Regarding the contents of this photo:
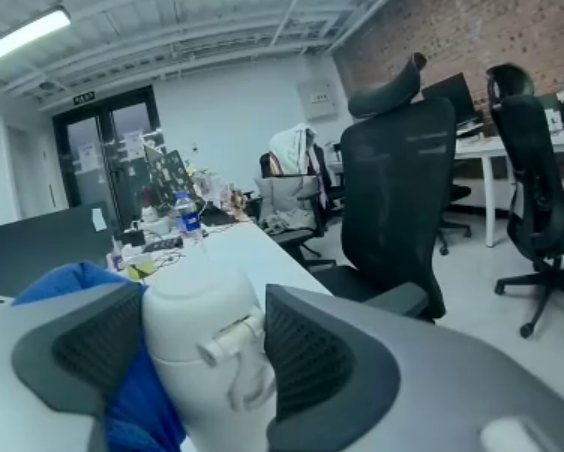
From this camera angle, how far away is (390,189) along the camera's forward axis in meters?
0.745

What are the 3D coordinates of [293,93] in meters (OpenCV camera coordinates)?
(0.283, -2.048, 3.321)

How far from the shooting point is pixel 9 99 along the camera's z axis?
3.942 feet

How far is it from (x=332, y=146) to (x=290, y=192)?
194.1 centimetres

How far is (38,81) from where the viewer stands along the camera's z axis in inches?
50.48

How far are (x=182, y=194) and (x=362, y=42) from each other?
137.26 inches

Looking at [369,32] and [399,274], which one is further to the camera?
[369,32]

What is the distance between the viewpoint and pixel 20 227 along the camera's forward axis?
273 millimetres

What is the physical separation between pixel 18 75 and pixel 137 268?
10.693 feet

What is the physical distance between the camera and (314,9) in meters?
2.146

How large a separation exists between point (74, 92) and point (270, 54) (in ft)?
10.369

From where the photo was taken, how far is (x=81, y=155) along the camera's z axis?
8.620 ft

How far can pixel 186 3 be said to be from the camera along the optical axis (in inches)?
59.61

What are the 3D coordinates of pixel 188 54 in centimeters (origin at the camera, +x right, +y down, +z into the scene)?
(-116.3, -236.6, 239.8)

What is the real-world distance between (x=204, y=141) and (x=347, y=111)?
2.357m

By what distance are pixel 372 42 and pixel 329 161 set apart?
5.800 ft

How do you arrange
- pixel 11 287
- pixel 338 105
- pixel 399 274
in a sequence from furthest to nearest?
pixel 338 105, pixel 399 274, pixel 11 287

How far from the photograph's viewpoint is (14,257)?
0.252 meters

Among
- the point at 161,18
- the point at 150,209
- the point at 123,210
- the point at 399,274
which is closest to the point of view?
the point at 399,274

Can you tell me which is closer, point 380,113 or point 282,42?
point 380,113

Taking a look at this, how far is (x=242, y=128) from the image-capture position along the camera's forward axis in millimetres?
3209

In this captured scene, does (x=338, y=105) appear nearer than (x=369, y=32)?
No

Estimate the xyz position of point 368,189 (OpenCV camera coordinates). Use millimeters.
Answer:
(313, -119, 844)
